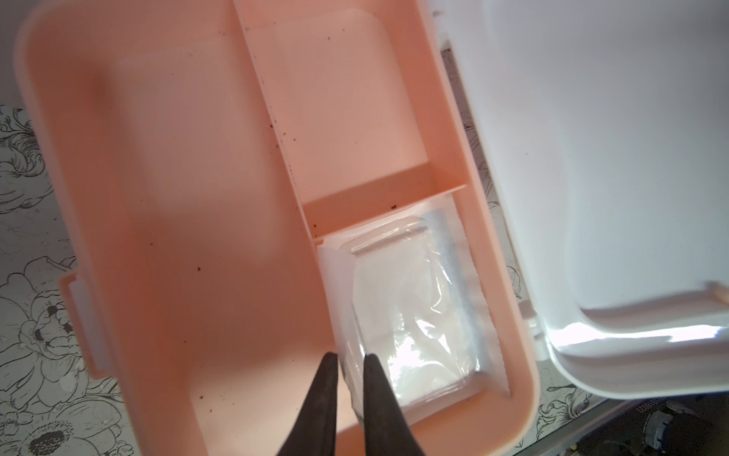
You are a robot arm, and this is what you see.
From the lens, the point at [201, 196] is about 10 cm away.
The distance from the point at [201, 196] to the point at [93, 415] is 22 cm.
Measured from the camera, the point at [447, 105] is 10 cm away.
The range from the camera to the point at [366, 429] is 7 cm.
